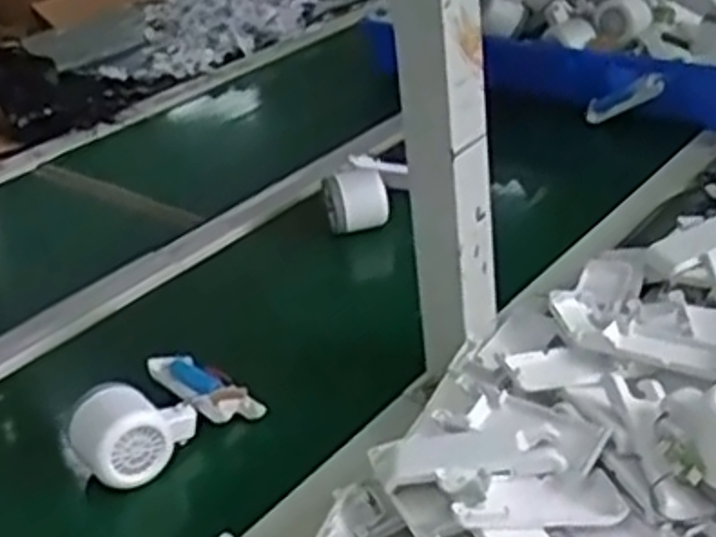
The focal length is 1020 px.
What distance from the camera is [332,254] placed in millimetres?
988

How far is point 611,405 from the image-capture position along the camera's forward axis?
2.004 feet

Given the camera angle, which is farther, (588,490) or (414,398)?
(414,398)

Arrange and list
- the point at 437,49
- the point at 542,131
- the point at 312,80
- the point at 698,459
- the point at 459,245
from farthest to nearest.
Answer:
the point at 312,80 > the point at 542,131 > the point at 459,245 > the point at 437,49 > the point at 698,459

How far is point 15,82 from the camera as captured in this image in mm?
1294

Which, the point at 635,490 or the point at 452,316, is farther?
the point at 452,316

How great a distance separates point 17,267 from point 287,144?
1.208 feet

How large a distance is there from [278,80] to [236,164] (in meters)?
0.120

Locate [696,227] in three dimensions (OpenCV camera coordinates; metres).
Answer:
(0.268, -0.032, 0.799)

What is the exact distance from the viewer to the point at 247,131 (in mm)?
1335

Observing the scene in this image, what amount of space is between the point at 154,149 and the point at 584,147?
0.508 m

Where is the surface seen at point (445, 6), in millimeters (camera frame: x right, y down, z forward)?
(51, -153, 595)

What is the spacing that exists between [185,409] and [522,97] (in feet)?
1.943

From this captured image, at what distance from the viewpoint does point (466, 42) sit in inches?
24.25

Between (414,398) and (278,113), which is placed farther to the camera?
(278,113)

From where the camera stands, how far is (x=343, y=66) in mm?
1253

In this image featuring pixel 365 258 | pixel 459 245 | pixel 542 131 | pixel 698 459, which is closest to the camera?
pixel 698 459

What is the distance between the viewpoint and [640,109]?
41.05 inches

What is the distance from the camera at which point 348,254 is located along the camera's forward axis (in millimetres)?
981

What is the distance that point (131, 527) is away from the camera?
2.289 feet

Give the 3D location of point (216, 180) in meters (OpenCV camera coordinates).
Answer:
(-0.179, -0.112, 1.312)

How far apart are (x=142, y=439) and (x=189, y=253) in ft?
1.000

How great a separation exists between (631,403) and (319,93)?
77.2 cm
